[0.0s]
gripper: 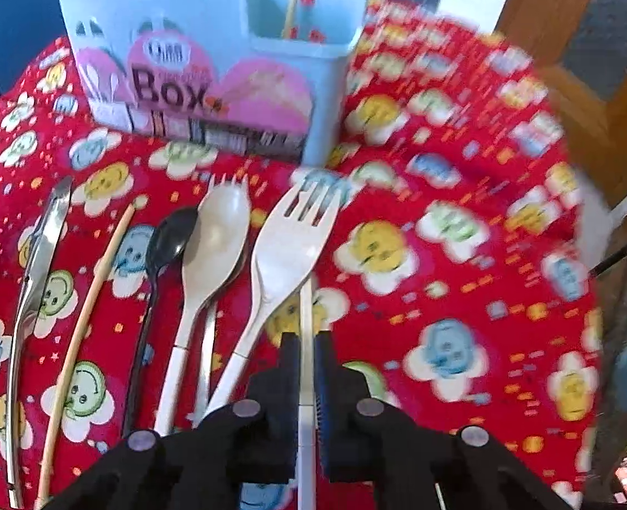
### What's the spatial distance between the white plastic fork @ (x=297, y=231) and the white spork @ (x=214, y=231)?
39 mm

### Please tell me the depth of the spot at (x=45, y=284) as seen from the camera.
142 mm

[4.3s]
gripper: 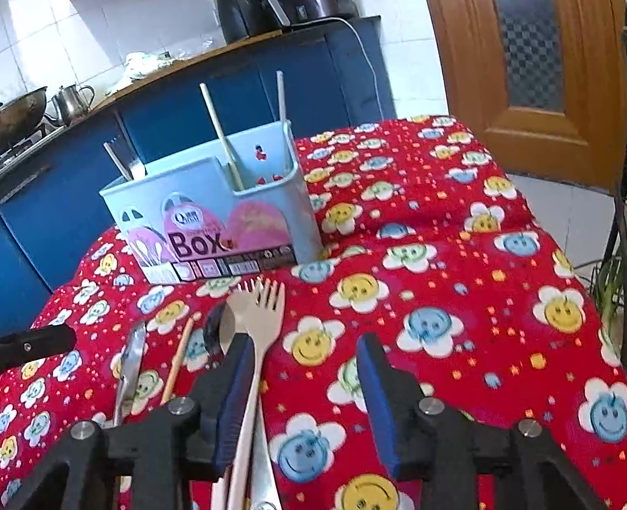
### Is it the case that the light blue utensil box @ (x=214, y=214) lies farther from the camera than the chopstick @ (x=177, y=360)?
Yep

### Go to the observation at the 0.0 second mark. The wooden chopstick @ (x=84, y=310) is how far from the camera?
134 mm

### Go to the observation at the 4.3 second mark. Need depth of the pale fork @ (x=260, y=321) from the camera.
226 mm

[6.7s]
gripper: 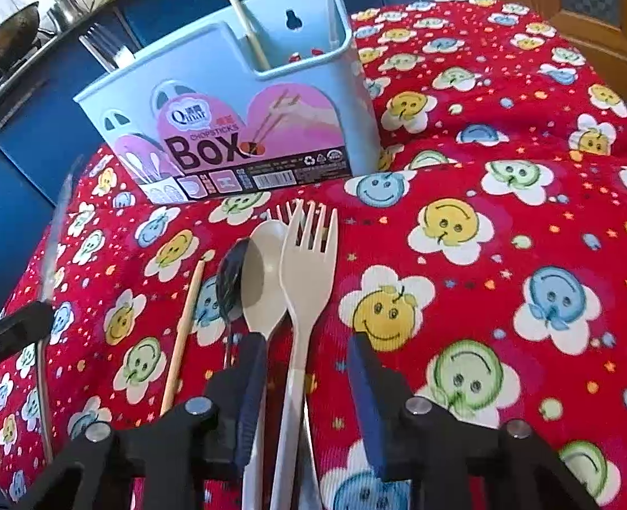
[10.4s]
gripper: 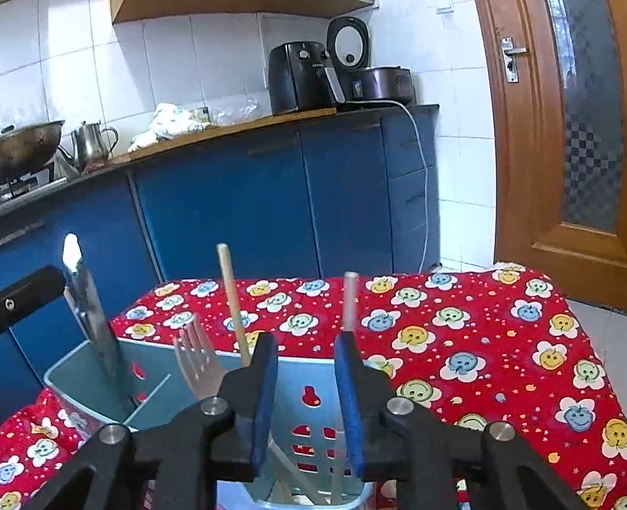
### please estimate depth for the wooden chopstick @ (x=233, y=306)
159 mm

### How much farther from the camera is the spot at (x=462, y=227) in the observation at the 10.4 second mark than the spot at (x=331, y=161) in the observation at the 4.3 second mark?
1028 mm

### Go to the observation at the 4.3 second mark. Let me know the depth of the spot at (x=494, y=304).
192 mm

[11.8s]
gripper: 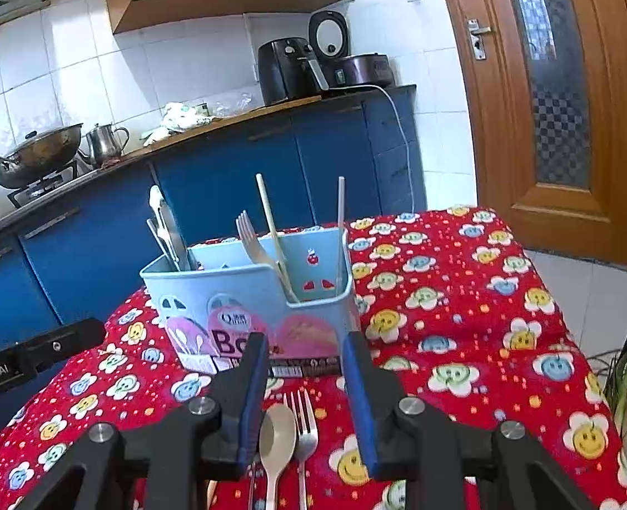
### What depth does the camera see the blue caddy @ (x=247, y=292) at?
260 mm

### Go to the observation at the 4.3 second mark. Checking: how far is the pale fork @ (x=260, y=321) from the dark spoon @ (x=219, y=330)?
30 mm

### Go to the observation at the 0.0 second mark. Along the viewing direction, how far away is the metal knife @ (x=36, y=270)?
139 mm

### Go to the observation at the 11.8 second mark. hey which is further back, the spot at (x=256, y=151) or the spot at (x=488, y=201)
The spot at (x=488, y=201)

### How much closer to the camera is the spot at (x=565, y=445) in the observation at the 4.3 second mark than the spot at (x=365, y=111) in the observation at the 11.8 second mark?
1143 mm

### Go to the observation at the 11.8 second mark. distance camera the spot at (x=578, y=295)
1018 mm

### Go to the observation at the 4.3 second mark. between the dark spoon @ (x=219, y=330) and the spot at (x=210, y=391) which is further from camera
The dark spoon @ (x=219, y=330)

